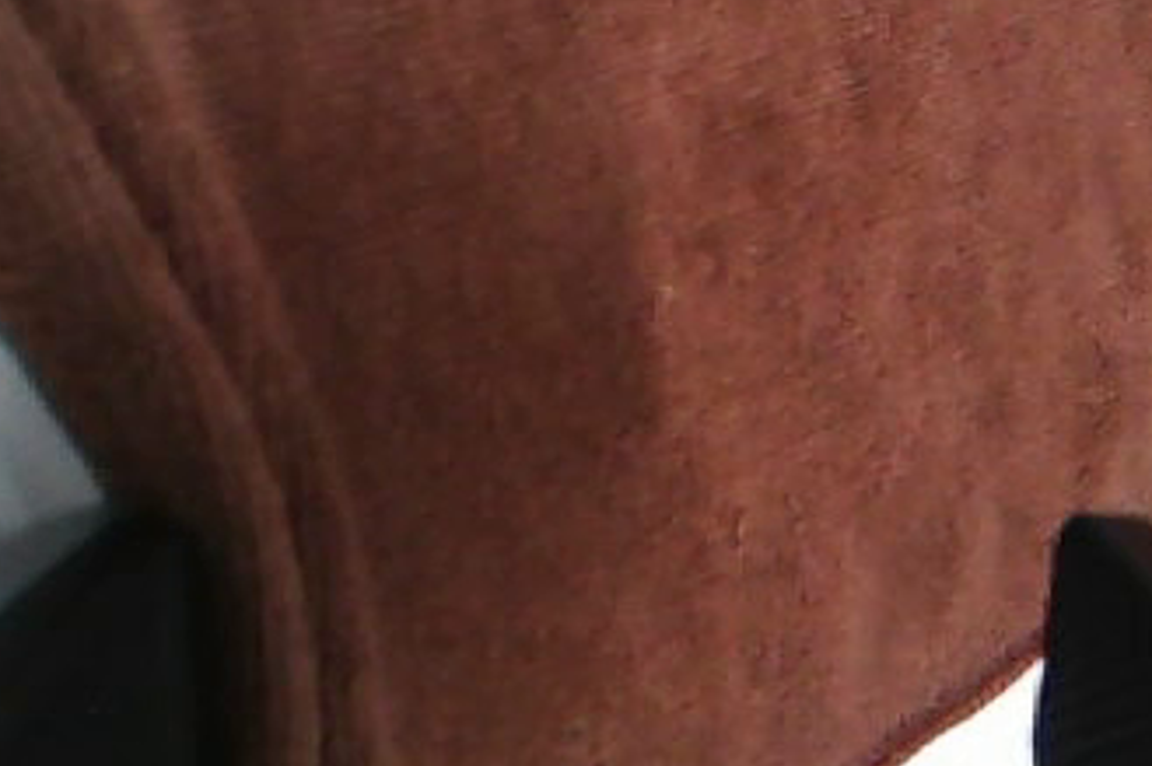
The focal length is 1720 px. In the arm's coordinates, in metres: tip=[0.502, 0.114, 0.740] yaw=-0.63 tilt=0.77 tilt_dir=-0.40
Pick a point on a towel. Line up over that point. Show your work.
Towel: at (723, 127)
Spot straight below the gripper: (447, 562)
Error right in the image ≈ 0.035 m
Error up in the image ≈ 0.030 m
Image right, in the arm's axes = (cos(yaw), sin(yaw)) = (cos(-0.63), sin(-0.63)) = (0.808, -0.589)
Image up, in the arm's axes = (-sin(yaw), cos(yaw)) = (0.589, 0.808)
Move = error right × image right + error up × image up = 0.035 × (0.808, -0.589) + 0.030 × (0.589, 0.808) = (0.046, 0.004) m
Target = tip + move = (0.502, 0.114) + (0.046, 0.004) = (0.548, 0.118) m
Distance to move = √(0.046² + 0.004²) = 0.046 m
Lined up to begin with (within 0.02 m)? 0.046 ≥ 0.02, so no
